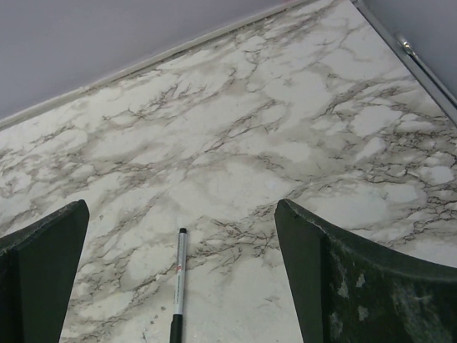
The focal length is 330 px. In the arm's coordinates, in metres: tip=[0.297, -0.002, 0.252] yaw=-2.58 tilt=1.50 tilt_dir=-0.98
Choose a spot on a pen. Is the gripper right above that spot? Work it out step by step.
Pen: at (176, 329)
Where the gripper would land: (270, 313)
Error right in the picture ≈ -0.099 m
Error up in the picture ≈ -0.010 m
Picture right, in the arm's axes = (cos(yaw), sin(yaw)) = (cos(-2.58), sin(-2.58)) = (-0.846, -0.533)
Picture up, in the arm's axes = (-sin(yaw), cos(yaw)) = (0.533, -0.846)
Move = error right × picture right + error up × picture up = -0.099 × (-0.846, -0.533) + (-0.010) × (0.533, -0.846) = (0.078, 0.061) m
New position = tip + move = (0.297, -0.002) + (0.078, 0.061) = (0.375, 0.059) m
Length of the move = √(0.078² + 0.061²) = 0.099 m
Lined up (within 0.02 m)? 0.099 ≥ 0.02, so no
